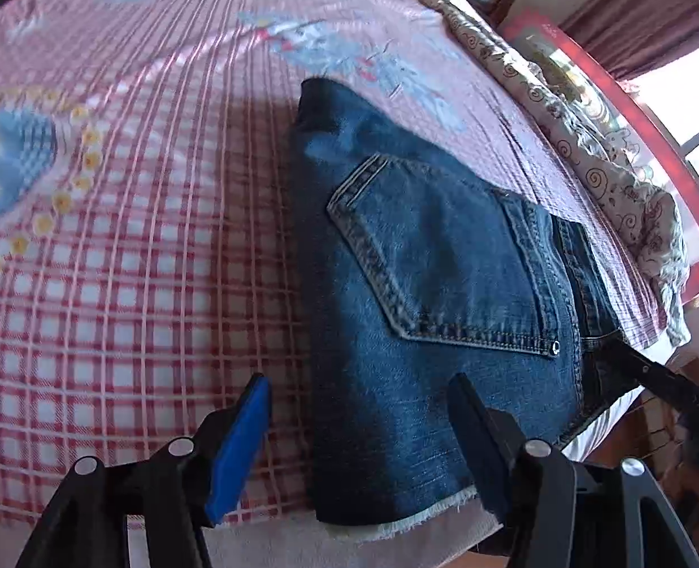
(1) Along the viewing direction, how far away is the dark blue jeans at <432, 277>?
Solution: 15.0 cm
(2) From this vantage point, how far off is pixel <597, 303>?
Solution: 24.2 cm
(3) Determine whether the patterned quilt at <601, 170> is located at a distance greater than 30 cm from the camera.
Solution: Yes
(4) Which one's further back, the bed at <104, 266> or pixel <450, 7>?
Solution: Pixel <450, 7>
